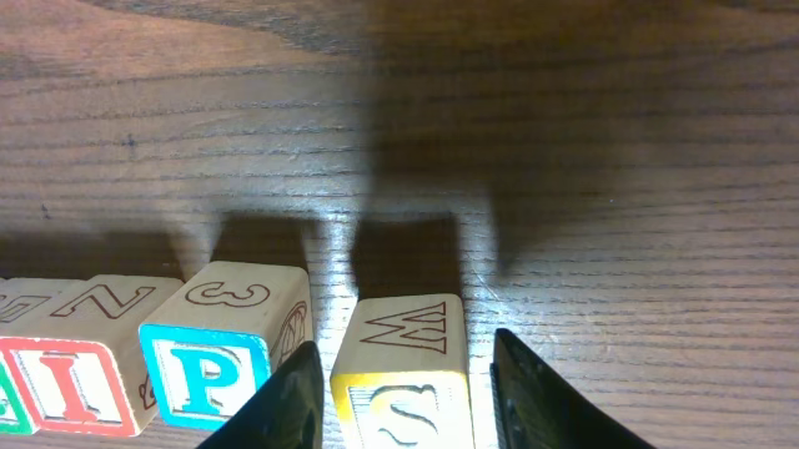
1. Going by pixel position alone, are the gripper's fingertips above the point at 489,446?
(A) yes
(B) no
(A) yes
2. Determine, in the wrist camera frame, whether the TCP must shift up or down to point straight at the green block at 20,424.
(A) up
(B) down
(B) down
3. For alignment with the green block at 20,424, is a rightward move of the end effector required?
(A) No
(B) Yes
(A) No
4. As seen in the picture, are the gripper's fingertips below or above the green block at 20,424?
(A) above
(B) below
(A) above
